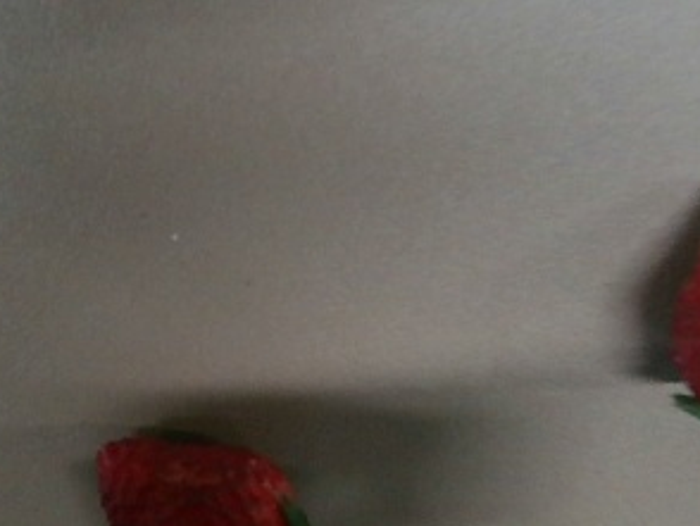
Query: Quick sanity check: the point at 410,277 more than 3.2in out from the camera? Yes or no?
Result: Yes.
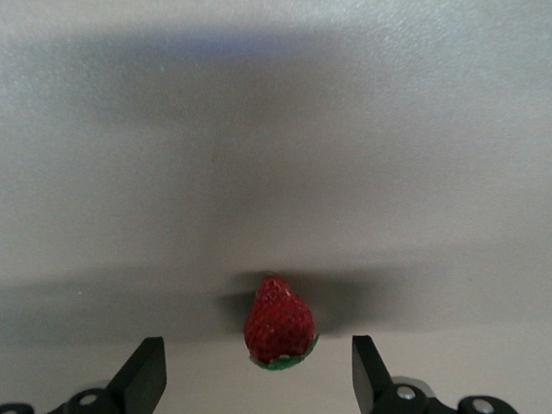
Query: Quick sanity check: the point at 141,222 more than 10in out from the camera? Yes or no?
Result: No.
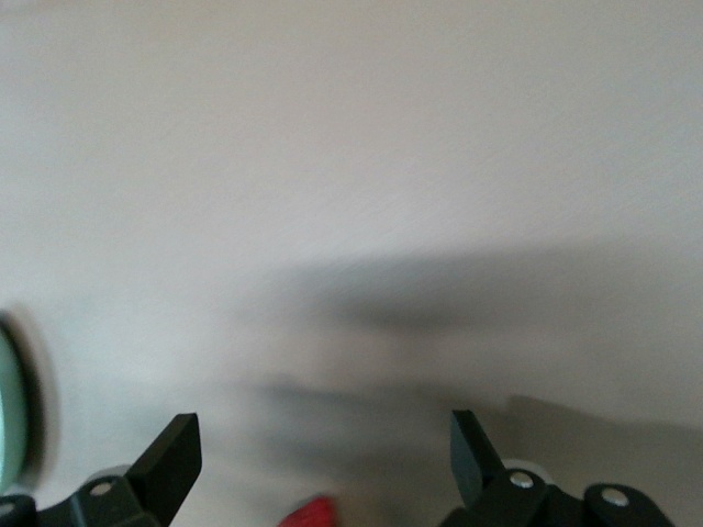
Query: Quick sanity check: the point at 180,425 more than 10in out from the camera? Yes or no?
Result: No.
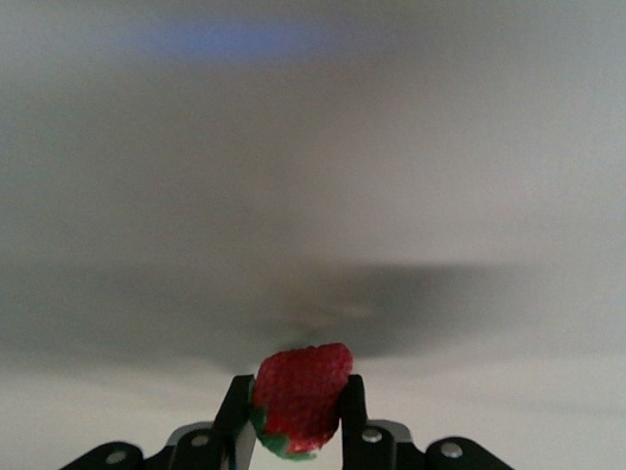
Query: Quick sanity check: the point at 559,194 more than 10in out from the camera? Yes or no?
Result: No.
